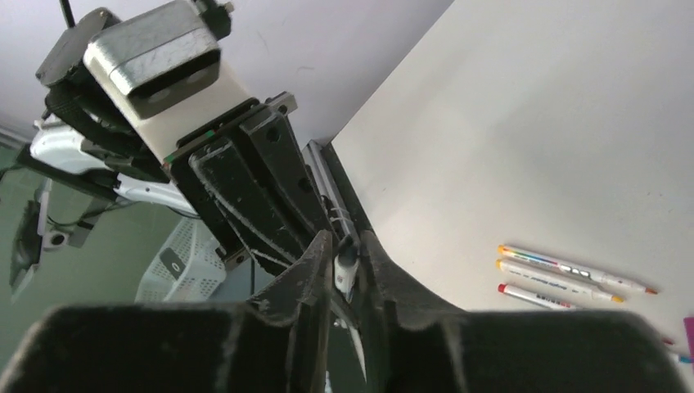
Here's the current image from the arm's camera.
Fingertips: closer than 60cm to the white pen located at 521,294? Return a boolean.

True

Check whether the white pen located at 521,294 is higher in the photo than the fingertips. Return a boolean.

False

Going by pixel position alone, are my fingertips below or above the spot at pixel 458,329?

Above

